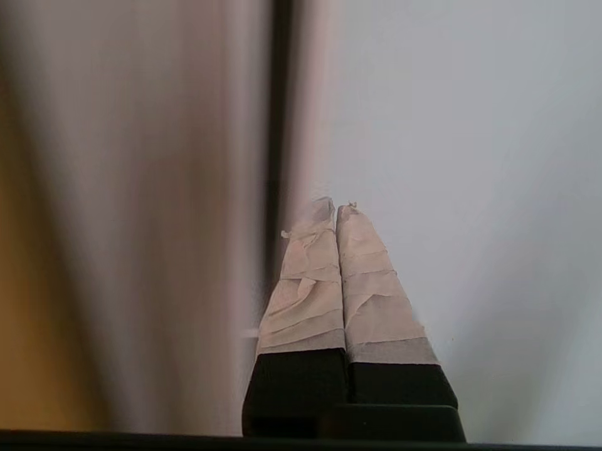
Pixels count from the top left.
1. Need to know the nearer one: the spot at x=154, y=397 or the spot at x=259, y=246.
the spot at x=259, y=246
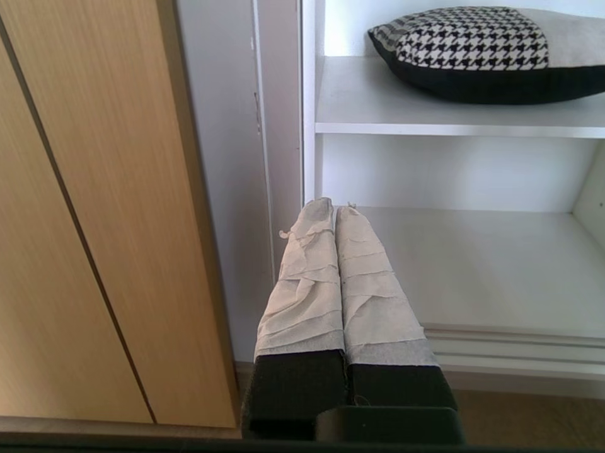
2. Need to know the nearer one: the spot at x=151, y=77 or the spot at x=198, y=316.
the spot at x=151, y=77
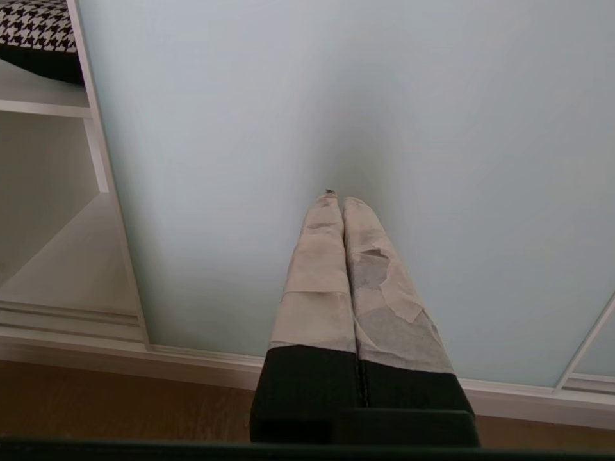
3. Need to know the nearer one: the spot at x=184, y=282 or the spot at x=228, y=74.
the spot at x=228, y=74
